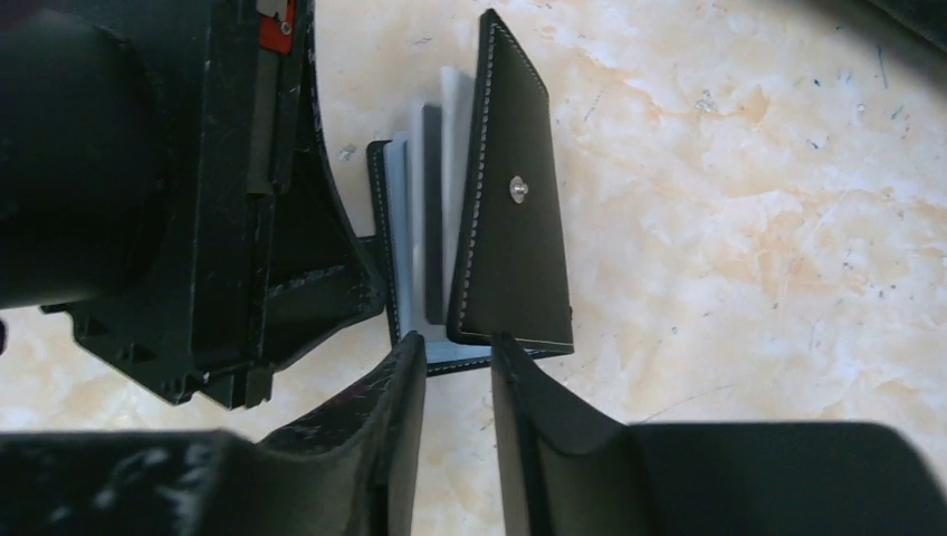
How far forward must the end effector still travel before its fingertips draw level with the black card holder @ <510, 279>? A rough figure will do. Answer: Roughly 2 centimetres.
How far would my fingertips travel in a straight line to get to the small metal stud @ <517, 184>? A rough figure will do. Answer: Roughly 6 centimetres.
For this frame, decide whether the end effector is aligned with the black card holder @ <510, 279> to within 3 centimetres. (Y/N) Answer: Y.
